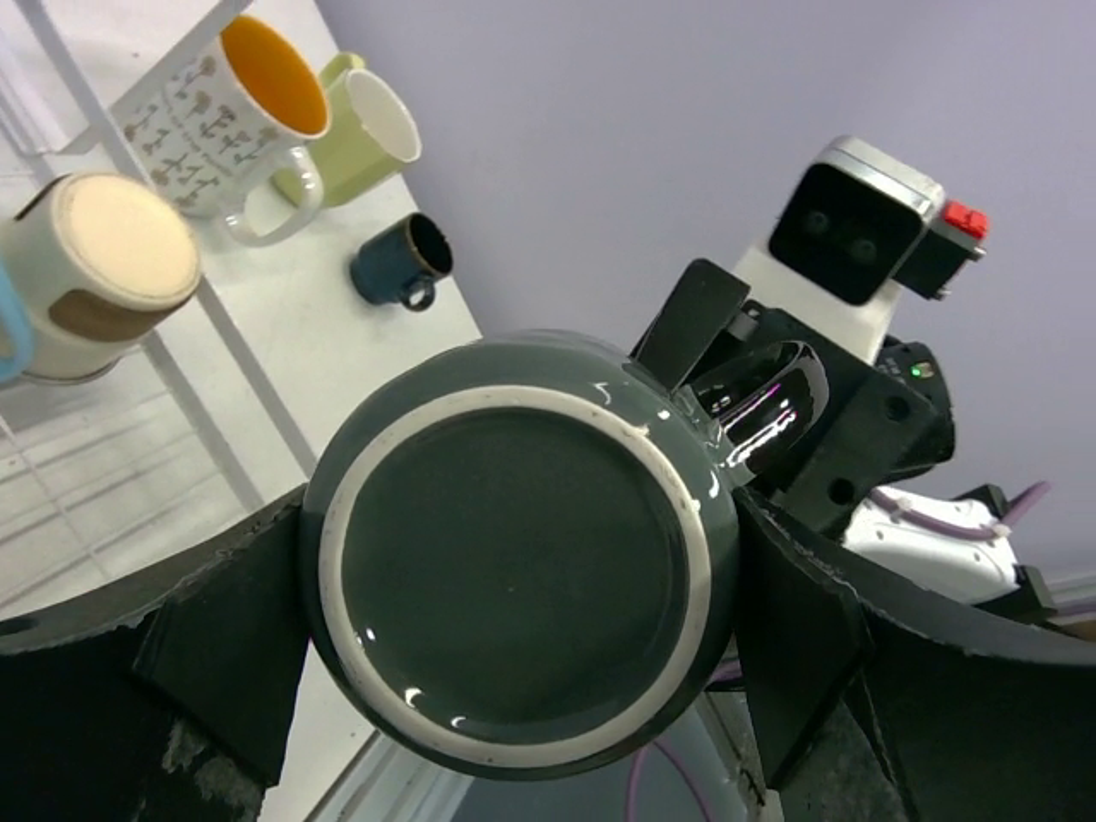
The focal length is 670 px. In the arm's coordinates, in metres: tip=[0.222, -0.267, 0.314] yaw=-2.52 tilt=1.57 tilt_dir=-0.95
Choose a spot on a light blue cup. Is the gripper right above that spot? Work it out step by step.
Light blue cup: at (12, 315)
Spot straight below the gripper: (521, 526)
Offset right in the image ≈ -0.082 m
Offset up in the image ≈ 0.120 m
Image right, in the arm's axes = (cos(yaw), sin(yaw)) = (cos(-2.52), sin(-2.52)) = (-0.813, -0.582)
Image up, in the arm's axes = (-sin(yaw), cos(yaw)) = (0.582, -0.813)
Move = offset right × image right + offset up × image up = -0.082 × (-0.813, -0.582) + 0.120 × (0.582, -0.813) = (0.137, -0.050) m
Target = tip + move = (0.222, -0.267) + (0.137, -0.050) = (0.359, -0.317) m
Distance to move = √(0.137² + (-0.050)²) = 0.146 m
Lined up (within 0.02 m)? 0.146 ≥ 0.02, so no
